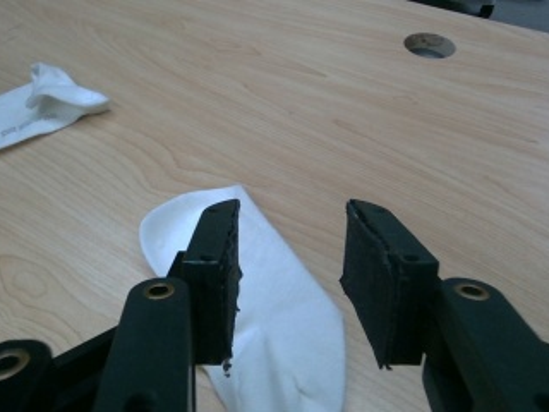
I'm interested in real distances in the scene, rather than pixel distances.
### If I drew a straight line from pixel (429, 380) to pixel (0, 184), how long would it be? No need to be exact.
That's roughly 30 cm.

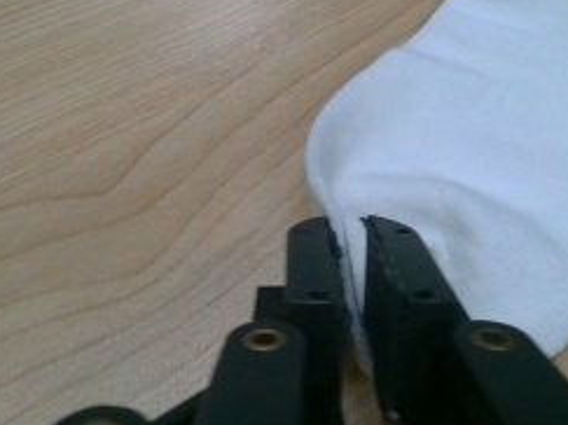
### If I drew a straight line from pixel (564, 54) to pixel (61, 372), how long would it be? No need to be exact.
That's roughly 16 cm.

